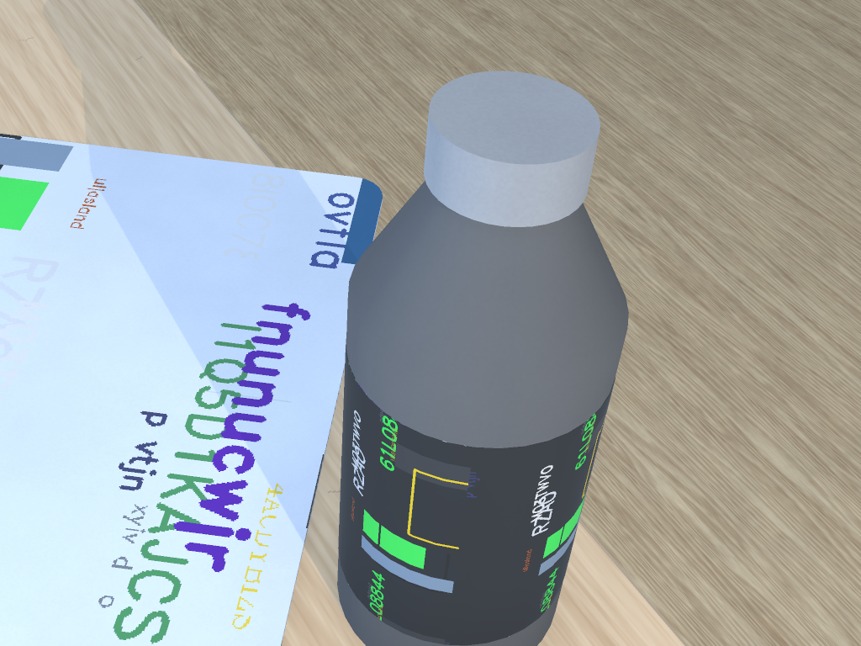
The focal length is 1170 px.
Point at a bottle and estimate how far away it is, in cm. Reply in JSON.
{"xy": [478, 374], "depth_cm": 21.0}
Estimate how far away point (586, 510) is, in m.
1.458
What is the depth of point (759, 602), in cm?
137.4
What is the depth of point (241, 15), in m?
2.326
